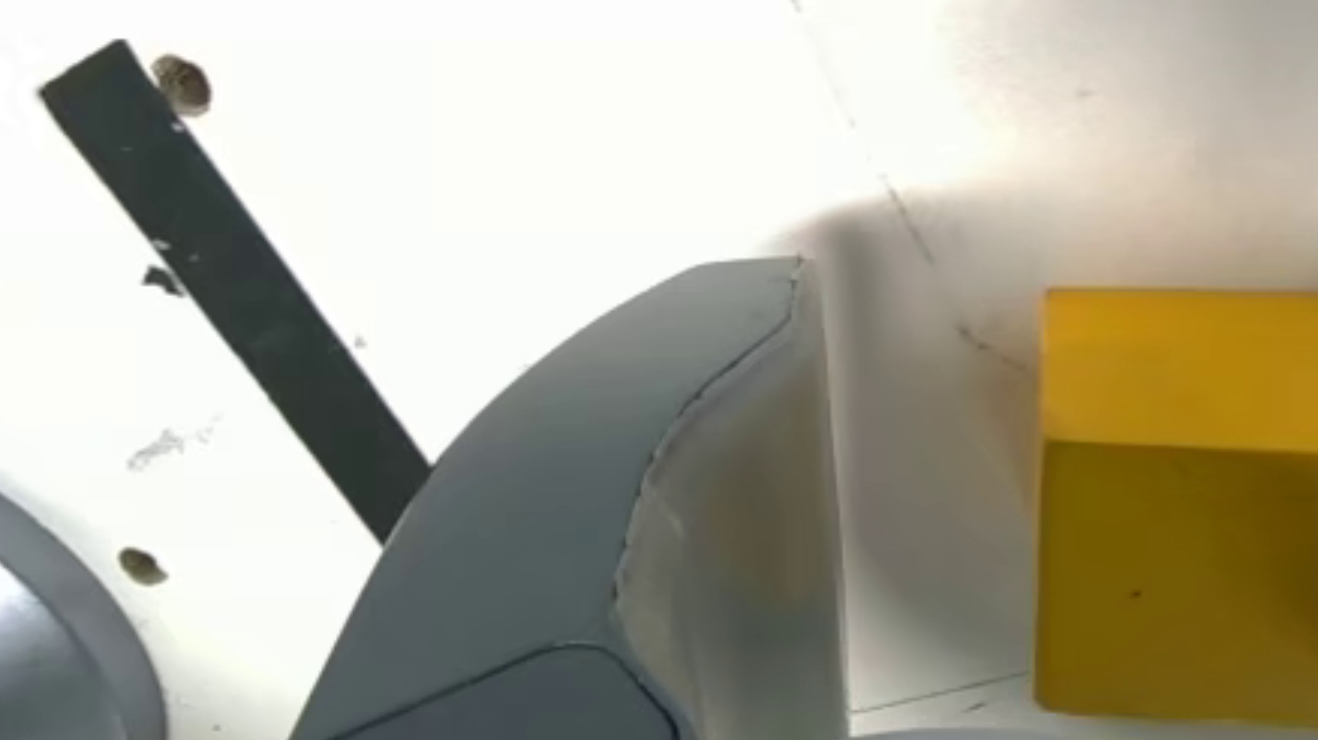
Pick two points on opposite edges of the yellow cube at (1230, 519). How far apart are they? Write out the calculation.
Actual span: about 5.4 cm
Edges: (1226, 724), (1235, 294)
Apparent span = sqrt((1235 - 1226)^2 + (724 - 294)^2) = 430 px
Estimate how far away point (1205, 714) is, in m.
0.140
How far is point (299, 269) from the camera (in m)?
0.183
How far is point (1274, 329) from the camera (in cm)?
14.6
